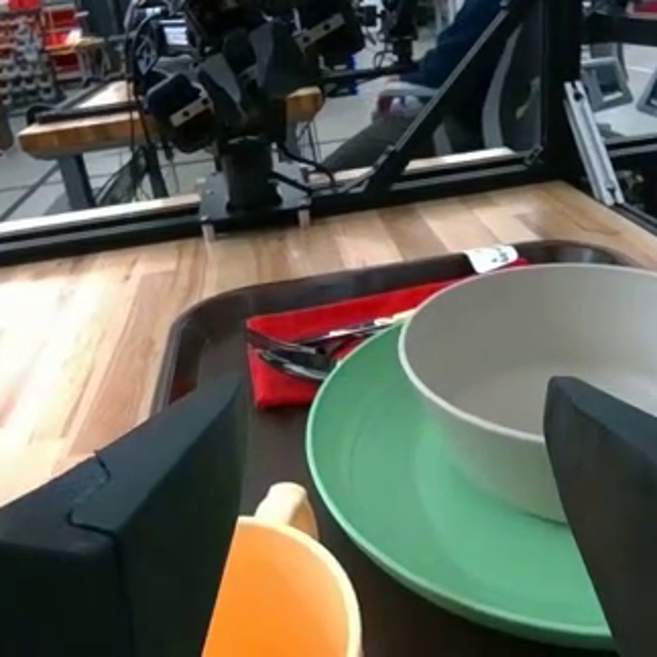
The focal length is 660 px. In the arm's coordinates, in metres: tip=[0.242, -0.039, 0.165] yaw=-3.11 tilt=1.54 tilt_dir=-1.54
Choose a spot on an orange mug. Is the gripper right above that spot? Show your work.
Orange mug: at (287, 615)
Where the gripper would land: below the image
Offset right in the image ≈ -0.044 m
Offset up in the image ≈ 0.062 m
Image right, in the arm's axes = (cos(yaw), sin(yaw)) = (cos(-3.11), sin(-3.11)) = (-1.000, -0.032)
Image up, in the arm's axes = (-sin(yaw), cos(yaw)) = (0.032, -1.000)
Move = offset right * image right + offset up * image up = -0.044 * (-1.000, -0.032) + 0.062 * (0.032, -1.000) = (0.046, -0.061) m
Goal = tip + move = (0.242, -0.039) + (0.046, -0.061) = (0.288, -0.100) m
Distance to move = sqrt(0.046^2 + (-0.061)^2) = 0.076 m
Lined up (within 0.02 m)? 0.076 >= 0.02, so no
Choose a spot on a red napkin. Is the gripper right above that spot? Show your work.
Red napkin: at (283, 391)
Where the gripper would land: below the image
Offset right in the image ≈ -0.071 m
Offset up in the image ≈ 0.269 m
Image right, in the arm's axes = (cos(yaw), sin(yaw)) = (cos(-3.11), sin(-3.11)) = (-1.000, -0.032)
Image up, in the arm's axes = (-sin(yaw), cos(yaw)) = (0.032, -1.000)
Move = offset right * image right + offset up * image up = -0.071 * (-1.000, -0.032) + 0.269 * (0.032, -1.000) = (0.080, -0.267) m
Goal = tip + move = (0.242, -0.039) + (0.080, -0.267) = (0.322, -0.306) m
Distance to move = sqrt(0.080^2 + (-0.267)^2) = 0.279 m
Lined up (within 0.02 m)? 0.279 >= 0.02, so no
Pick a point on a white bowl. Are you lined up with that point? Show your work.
White bowl: at (625, 328)
Where the gripper would land: below the image
Offset right in the image ≈ 0.133 m
Offset up in the image ≈ 0.245 m
Image right, in the arm's axes = (cos(yaw), sin(yaw)) = (cos(-3.11), sin(-3.11)) = (-1.000, -0.032)
Image up, in the arm's axes = (-sin(yaw), cos(yaw)) = (0.032, -1.000)
Move = offset right * image right + offset up * image up = 0.133 * (-1.000, -0.032) + 0.245 * (0.032, -1.000) = (-0.125, -0.249) m
Goal = tip + move = (0.242, -0.039) + (-0.125, -0.249) = (0.117, -0.288) m
Distance to move = sqrt((-0.125)^2 + (-0.249)^2) = 0.279 m
Lined up (within 0.02 m)? 0.279 >= 0.02, so no
